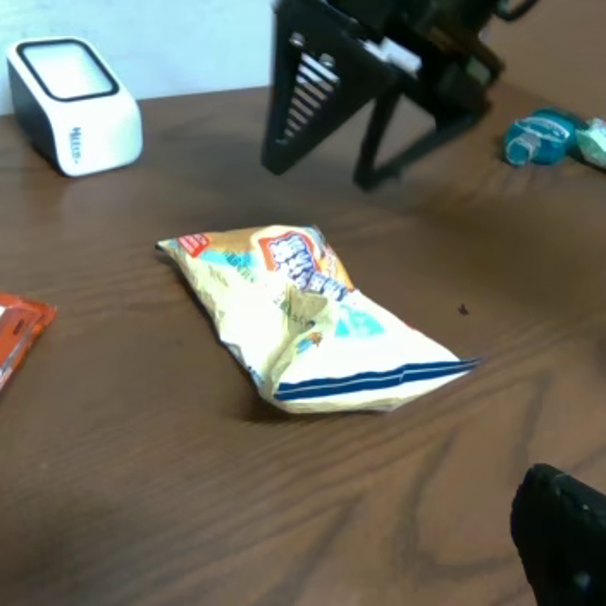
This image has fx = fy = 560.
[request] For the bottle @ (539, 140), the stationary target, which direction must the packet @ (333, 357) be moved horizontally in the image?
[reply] right
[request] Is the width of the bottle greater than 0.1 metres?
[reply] No.
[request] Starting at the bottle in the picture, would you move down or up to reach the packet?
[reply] down
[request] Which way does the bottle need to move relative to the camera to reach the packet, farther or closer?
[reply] closer
